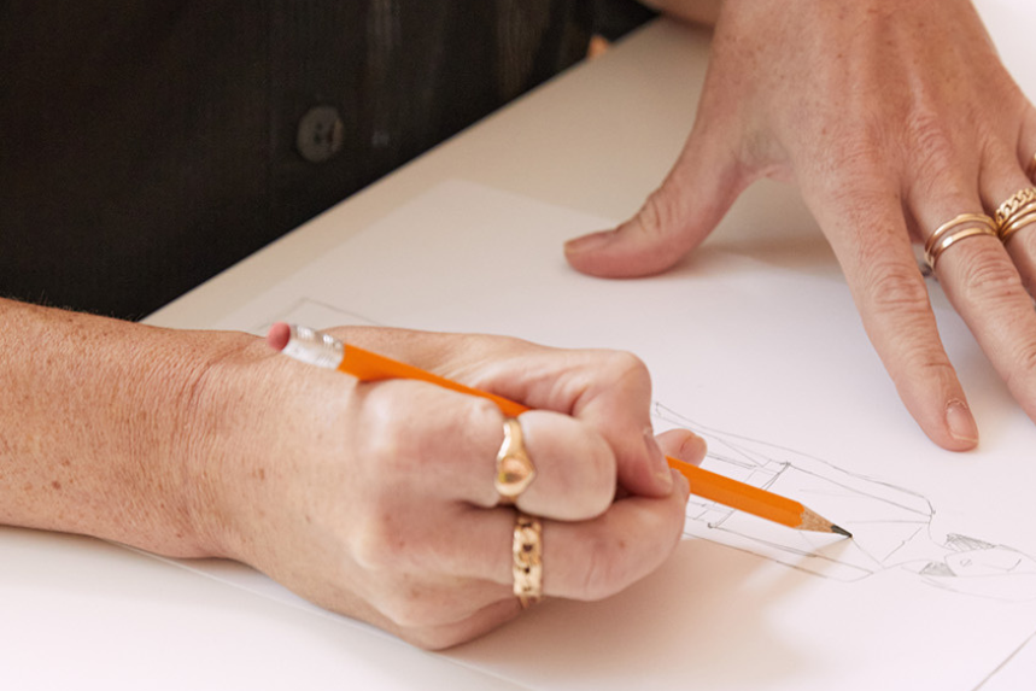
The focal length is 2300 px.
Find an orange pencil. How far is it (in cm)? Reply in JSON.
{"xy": [390, 368], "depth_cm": 62.6}
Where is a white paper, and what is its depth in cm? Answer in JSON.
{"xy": [820, 428], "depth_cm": 75.5}
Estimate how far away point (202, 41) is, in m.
0.85
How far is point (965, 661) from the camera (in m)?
0.65
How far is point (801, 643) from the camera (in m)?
0.66
